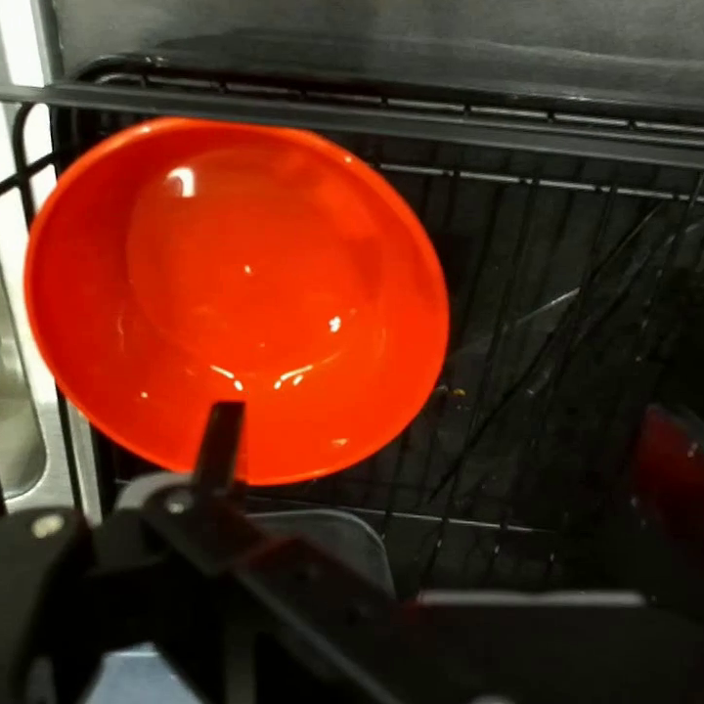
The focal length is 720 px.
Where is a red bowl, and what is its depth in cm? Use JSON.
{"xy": [236, 272], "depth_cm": 27.5}
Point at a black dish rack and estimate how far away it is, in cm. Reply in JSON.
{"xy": [613, 211], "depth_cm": 27.0}
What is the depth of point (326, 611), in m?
0.083
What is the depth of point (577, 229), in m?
0.277
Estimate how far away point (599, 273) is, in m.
0.284
